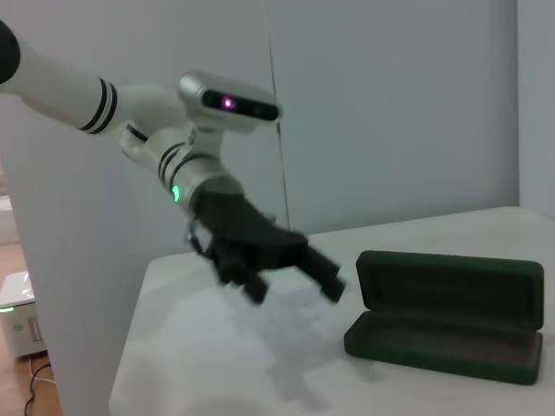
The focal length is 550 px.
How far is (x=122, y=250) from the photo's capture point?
789 mm

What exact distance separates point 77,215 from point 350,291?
388mm

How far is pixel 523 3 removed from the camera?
82.2 centimetres

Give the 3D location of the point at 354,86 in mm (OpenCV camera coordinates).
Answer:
(114, -180, 816)

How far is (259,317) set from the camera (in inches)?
23.43

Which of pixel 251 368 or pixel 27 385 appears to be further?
pixel 27 385

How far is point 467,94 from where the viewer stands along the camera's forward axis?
85.5cm

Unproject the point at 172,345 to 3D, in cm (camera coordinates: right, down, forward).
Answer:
(-10.4, 13.5, 54.6)

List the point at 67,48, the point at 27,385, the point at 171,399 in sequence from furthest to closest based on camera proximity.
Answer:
the point at 27,385
the point at 67,48
the point at 171,399

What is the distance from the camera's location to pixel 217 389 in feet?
1.54

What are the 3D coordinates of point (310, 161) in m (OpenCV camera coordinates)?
(0.050, -0.069, 0.827)

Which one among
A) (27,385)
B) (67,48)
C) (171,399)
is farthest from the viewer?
(27,385)

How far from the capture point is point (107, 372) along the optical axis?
2.711ft

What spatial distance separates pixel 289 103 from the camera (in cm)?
79.6

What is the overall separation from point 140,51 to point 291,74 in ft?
0.69

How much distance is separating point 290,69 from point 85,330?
47.9 centimetres

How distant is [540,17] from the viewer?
79.3 centimetres

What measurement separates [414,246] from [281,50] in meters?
0.33

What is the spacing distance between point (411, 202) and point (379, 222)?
0.06 meters

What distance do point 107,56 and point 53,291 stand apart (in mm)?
333

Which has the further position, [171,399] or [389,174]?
[389,174]

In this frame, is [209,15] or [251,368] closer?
[251,368]

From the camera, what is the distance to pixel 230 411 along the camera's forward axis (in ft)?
1.44
